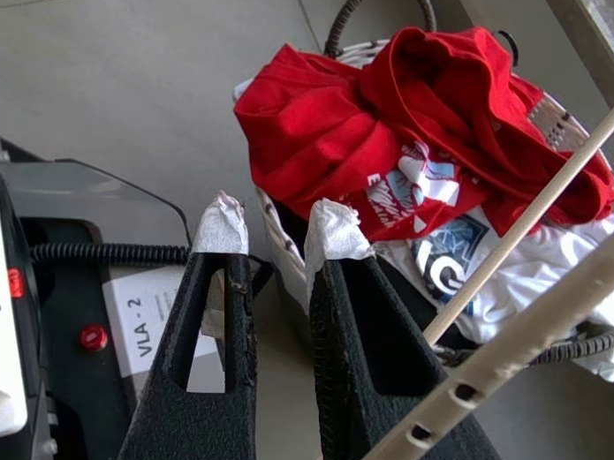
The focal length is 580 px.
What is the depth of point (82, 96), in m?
1.004
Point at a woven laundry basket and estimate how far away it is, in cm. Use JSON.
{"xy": [291, 262], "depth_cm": 54.4}
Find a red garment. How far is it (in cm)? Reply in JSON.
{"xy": [432, 108], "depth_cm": 55.6}
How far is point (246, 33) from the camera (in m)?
1.072
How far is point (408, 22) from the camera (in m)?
1.096
